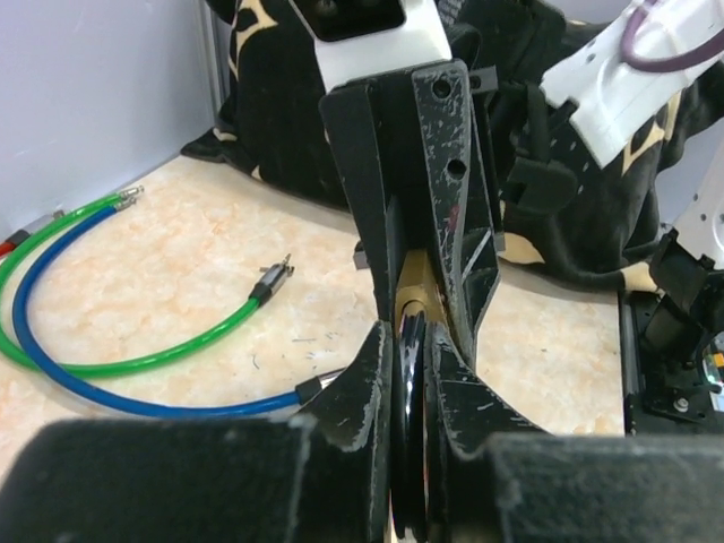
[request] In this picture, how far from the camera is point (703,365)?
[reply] 49.8 centimeters
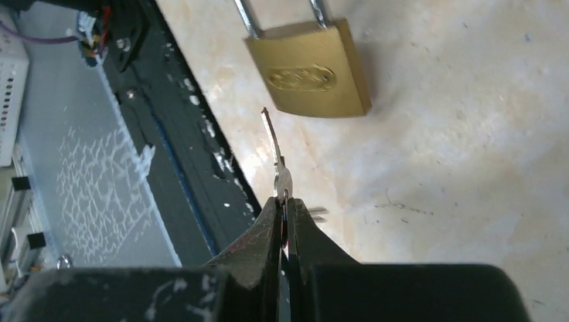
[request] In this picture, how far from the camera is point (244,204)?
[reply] 25.9 centimeters
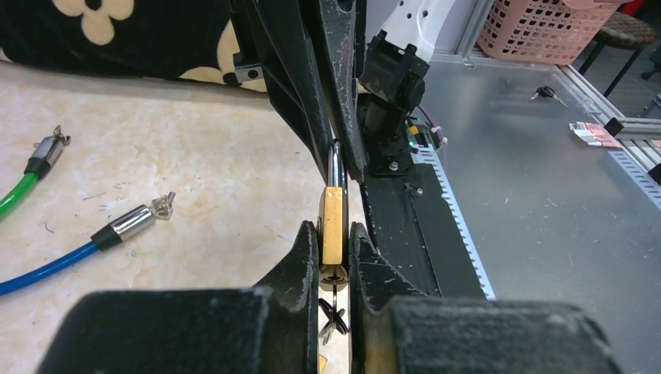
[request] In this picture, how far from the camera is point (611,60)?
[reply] 232.7 centimeters
